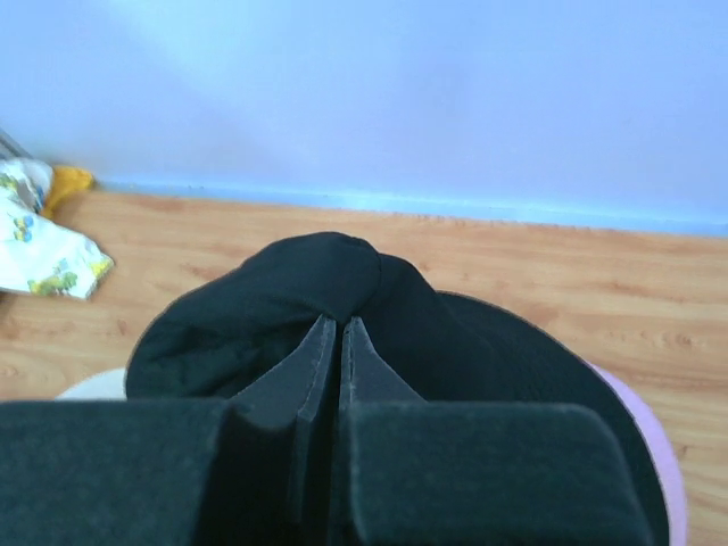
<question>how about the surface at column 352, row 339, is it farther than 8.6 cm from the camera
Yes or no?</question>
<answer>yes</answer>
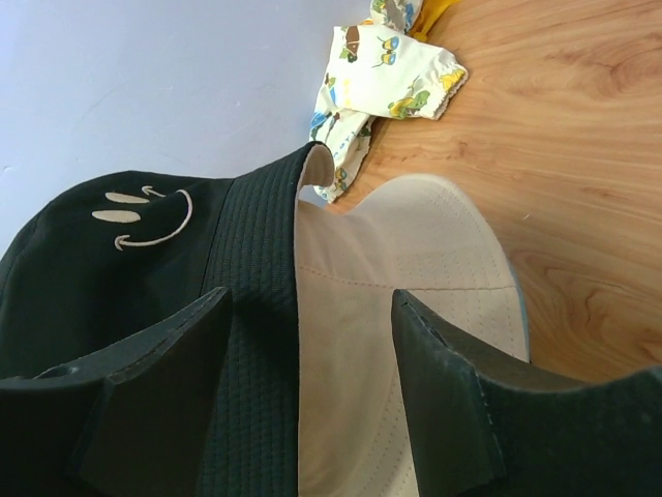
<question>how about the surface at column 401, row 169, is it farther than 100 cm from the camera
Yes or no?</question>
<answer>no</answer>
